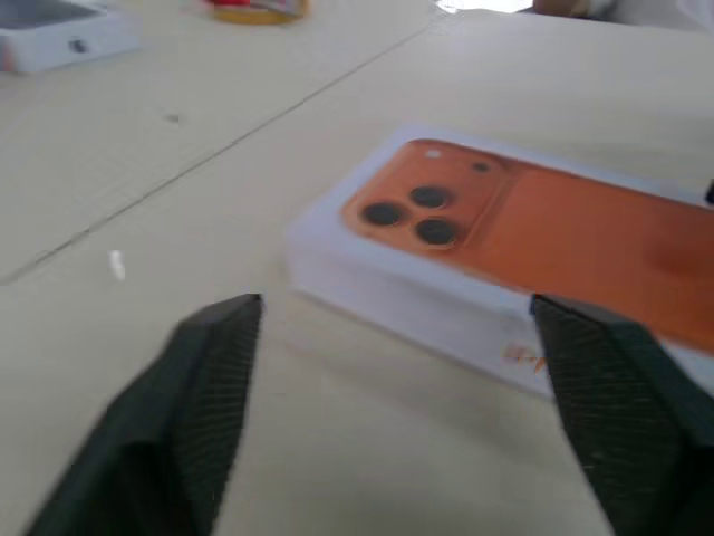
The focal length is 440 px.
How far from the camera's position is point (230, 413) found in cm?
7.7

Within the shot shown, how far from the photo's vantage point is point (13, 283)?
6.43 inches

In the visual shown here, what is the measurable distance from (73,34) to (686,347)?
444mm

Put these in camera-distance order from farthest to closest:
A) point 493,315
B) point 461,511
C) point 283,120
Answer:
point 283,120, point 493,315, point 461,511

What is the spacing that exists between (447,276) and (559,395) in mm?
51

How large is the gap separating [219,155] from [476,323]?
6.83 inches

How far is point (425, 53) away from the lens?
39.3 centimetres

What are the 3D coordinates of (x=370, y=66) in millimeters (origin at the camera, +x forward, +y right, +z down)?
(359, 12, -168)

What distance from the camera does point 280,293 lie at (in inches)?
6.27

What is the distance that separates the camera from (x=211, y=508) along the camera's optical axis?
0.070 metres

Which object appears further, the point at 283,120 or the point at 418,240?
the point at 283,120

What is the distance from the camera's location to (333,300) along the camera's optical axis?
0.503 ft

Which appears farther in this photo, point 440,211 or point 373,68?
point 373,68

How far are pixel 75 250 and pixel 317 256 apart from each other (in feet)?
0.353

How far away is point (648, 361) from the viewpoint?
67mm

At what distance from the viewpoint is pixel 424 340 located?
0.461ft

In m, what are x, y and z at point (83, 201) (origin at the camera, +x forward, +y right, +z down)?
(0.205, -0.129, -0.033)

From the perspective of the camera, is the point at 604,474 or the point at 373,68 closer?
the point at 604,474

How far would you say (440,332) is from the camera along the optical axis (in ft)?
0.446

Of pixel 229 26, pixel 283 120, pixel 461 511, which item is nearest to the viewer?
pixel 461 511

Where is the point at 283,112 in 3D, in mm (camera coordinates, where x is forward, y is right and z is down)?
(282, -47, -102)

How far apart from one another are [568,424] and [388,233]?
0.082 meters

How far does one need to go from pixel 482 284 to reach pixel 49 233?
0.588 ft
